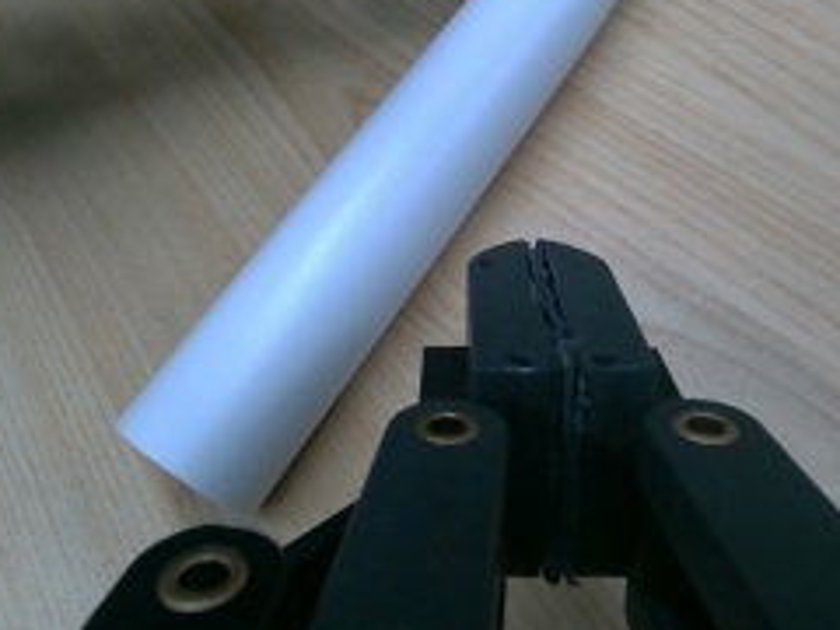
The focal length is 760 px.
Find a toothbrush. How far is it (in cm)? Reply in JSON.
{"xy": [341, 271], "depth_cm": 12.1}
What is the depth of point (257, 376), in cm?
11.5
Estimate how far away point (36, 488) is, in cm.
13.4
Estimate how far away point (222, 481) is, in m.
0.112
